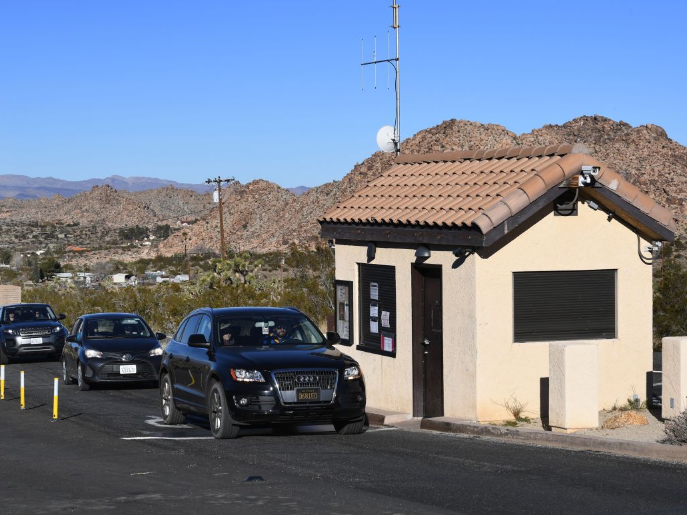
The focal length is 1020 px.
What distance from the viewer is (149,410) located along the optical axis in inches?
691

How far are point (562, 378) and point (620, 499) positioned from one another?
389 centimetres

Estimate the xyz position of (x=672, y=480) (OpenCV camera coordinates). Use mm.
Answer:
(3118, 2119, 9709)

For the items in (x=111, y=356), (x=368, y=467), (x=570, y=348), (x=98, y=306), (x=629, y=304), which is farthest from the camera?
(x=98, y=306)

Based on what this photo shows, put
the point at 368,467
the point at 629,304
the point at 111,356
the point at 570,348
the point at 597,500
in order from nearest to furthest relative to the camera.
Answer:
1. the point at 597,500
2. the point at 368,467
3. the point at 570,348
4. the point at 629,304
5. the point at 111,356

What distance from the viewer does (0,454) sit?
488 inches

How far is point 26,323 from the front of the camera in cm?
2800

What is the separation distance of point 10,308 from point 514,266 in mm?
18748

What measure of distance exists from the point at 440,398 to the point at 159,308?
3114 centimetres

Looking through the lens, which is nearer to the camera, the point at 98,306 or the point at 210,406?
the point at 210,406

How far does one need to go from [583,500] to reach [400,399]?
7.09 m

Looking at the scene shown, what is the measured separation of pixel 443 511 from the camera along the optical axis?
8458 millimetres

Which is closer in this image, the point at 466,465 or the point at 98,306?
the point at 466,465

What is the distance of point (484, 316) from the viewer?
1404cm

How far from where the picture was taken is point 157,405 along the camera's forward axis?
1852 cm

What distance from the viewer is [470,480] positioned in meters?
9.89

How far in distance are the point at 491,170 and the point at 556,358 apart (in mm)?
3858

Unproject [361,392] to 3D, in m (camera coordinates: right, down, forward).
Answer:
(0.23, 1.76, 13.22)

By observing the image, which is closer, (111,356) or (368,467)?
(368,467)

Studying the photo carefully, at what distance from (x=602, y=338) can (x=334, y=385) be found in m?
4.41

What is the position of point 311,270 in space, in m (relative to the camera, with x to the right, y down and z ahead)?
(-1.29, 0.51, 41.17)

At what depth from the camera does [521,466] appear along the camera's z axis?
1066cm

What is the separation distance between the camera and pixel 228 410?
12.8 m
